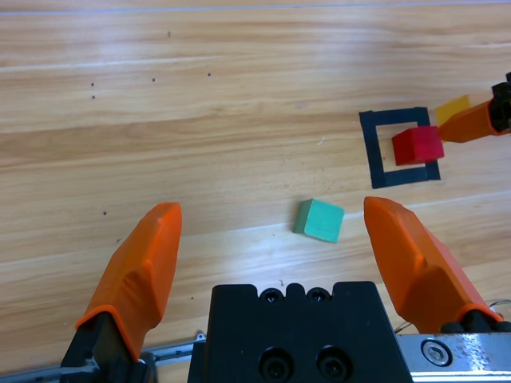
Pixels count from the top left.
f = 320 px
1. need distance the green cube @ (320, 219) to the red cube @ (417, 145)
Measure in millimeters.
Around 153 mm
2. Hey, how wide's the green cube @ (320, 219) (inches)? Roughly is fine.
Around 2 in
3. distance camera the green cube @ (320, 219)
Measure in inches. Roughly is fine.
Around 14 in
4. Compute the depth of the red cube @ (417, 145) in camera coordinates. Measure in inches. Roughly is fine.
Around 15 in
